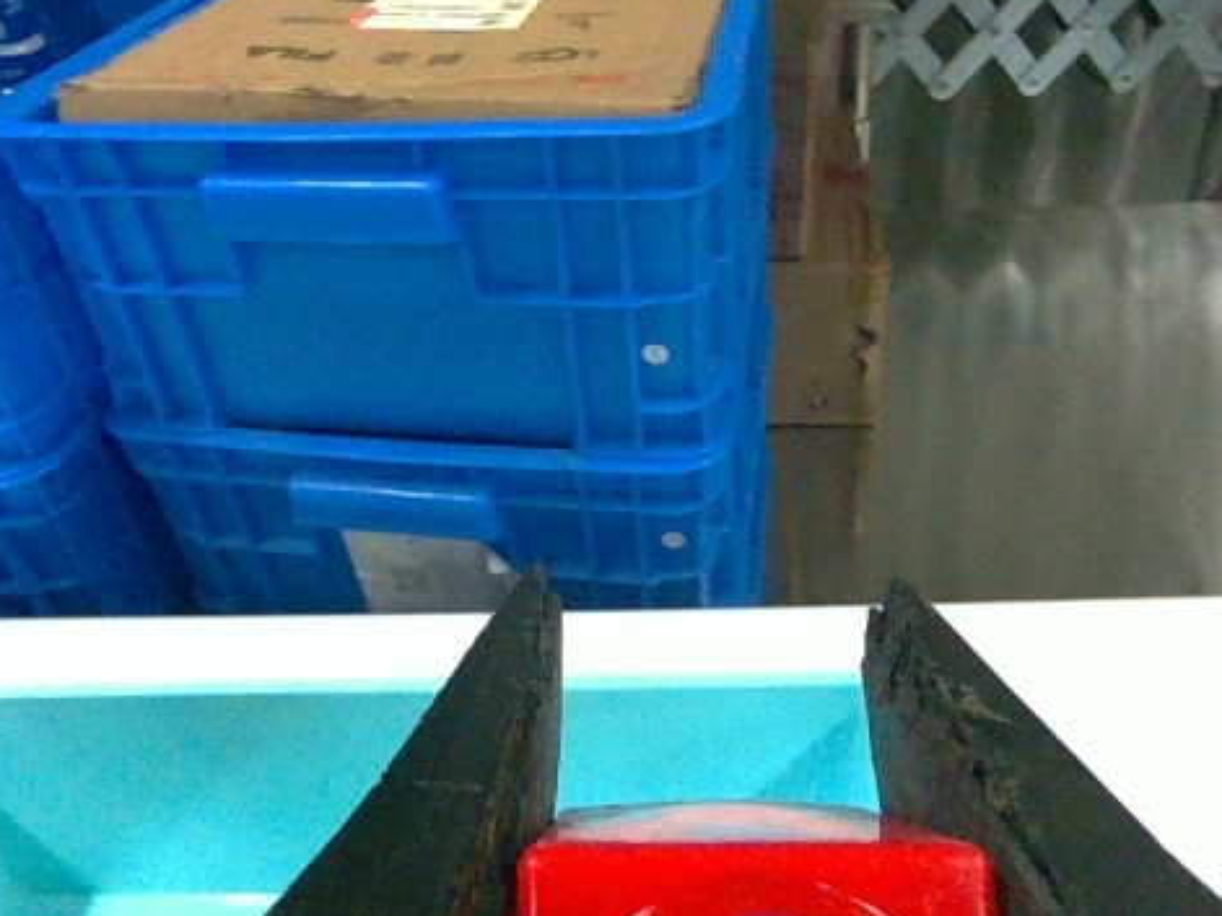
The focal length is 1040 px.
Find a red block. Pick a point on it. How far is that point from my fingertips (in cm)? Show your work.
Where the fingertips would meet: at (709, 606), depth ≈ 10.1 cm
Red block: at (756, 893), depth ≈ 6.9 cm
Ahead = object depth - fingertip depth = 6.9 - 10.1 = -3.2 cm
Right of the fingertips ≈ 0.0 cm
Down from the fingertips ≈ 1.2 cm
Total distance = √(ahead² + right² + down²) = √((-3.2)² + 0.0² + 1.2²) = 3.4 cm
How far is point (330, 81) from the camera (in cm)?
48.7
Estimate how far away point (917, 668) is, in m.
0.084
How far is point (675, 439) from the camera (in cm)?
46.9
